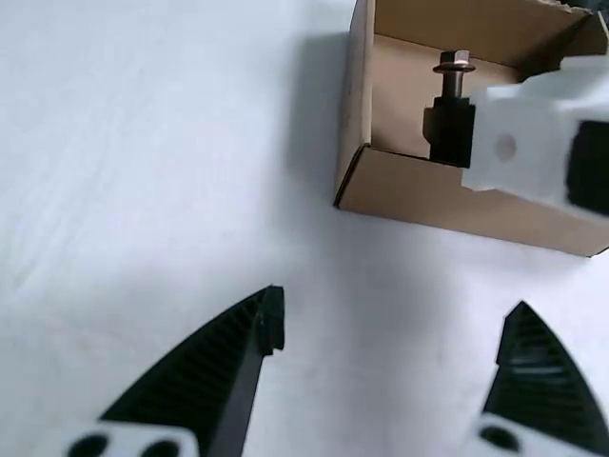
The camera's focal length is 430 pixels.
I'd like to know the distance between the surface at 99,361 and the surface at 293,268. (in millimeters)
Approx. 91 mm

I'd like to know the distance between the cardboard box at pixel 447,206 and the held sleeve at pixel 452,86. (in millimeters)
Approx. 61 mm

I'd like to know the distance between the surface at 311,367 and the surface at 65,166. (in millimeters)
Approx. 154 mm

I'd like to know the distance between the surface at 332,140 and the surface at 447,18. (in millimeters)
Approx. 129 mm

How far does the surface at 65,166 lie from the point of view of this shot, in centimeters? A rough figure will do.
Approx. 21 cm

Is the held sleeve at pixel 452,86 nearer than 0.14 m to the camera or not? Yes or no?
No

